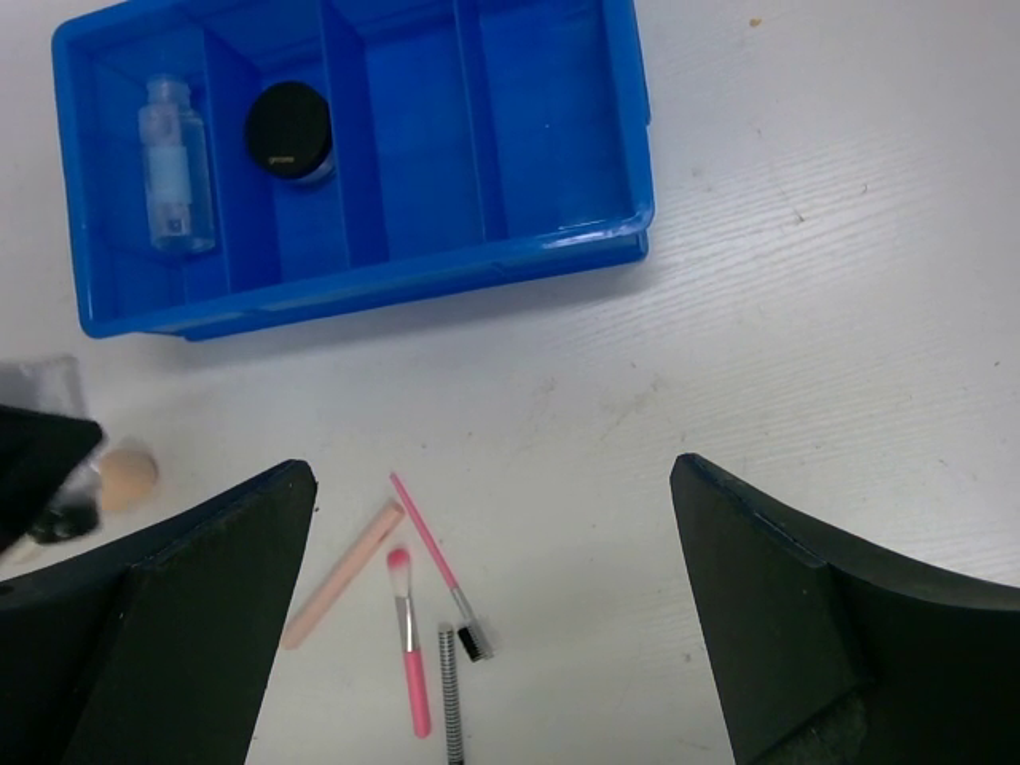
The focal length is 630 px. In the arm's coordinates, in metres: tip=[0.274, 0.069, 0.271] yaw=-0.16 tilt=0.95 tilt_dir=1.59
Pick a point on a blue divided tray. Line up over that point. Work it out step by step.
Blue divided tray: at (490, 118)
Going straight down, the gripper lands at: (605, 440)
Offset right in the image ≈ -0.067 m
Offset up in the image ≈ 0.205 m
Image right, in the arm's axes = (cos(yaw), sin(yaw)) = (cos(-0.16), sin(-0.16)) = (0.987, -0.159)
Image up, in the arm's axes = (-sin(yaw), cos(yaw)) = (0.159, 0.987)
Move = offset right × image right + offset up × image up = -0.067 × (0.987, -0.159) + 0.205 × (0.159, 0.987) = (-0.034, 0.213) m
New position = tip + move = (0.274, 0.069) + (-0.034, 0.213) = (0.240, 0.282) m
Length of the move = √((-0.034)² + 0.213²) = 0.216 m
Already lined up (within 0.02 m)? 0.216 ≥ 0.02, so no
